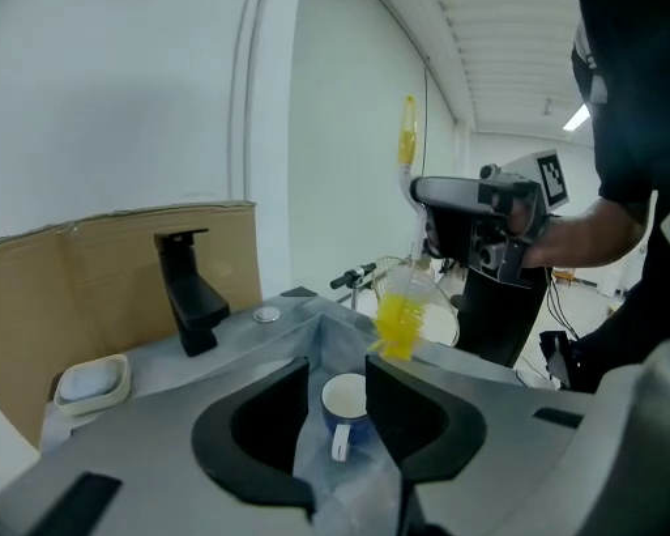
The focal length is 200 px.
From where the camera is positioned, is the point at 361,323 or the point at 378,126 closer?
the point at 361,323

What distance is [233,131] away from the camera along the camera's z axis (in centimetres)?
31.3

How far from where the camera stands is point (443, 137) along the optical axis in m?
2.110

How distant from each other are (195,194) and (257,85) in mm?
252

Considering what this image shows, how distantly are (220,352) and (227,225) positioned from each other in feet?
0.711

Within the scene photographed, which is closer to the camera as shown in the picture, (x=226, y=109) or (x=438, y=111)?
(x=226, y=109)

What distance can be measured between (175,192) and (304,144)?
54.3 centimetres

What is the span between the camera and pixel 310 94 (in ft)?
1.979

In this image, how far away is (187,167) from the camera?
276mm

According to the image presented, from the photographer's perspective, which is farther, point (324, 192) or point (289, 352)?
point (324, 192)

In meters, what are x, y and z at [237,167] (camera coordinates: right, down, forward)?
(-0.195, -0.197, 0.339)

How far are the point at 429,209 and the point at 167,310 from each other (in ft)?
1.350

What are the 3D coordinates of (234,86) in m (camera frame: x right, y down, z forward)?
(-0.204, -0.363, 0.281)

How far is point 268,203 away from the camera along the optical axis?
393 mm

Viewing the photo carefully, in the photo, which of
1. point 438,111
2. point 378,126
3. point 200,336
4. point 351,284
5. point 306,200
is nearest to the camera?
point 200,336

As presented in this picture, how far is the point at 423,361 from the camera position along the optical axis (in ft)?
0.806

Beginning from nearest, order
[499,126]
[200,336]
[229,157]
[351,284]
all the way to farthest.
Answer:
[200,336]
[229,157]
[351,284]
[499,126]

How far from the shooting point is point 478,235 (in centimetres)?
20.7

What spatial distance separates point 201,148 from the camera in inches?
11.18

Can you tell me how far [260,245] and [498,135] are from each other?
4.135 meters

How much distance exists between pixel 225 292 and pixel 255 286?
0.217 ft

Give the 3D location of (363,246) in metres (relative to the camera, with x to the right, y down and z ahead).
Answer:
(0.173, -0.130, 1.172)

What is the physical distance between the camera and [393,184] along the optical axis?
1290mm
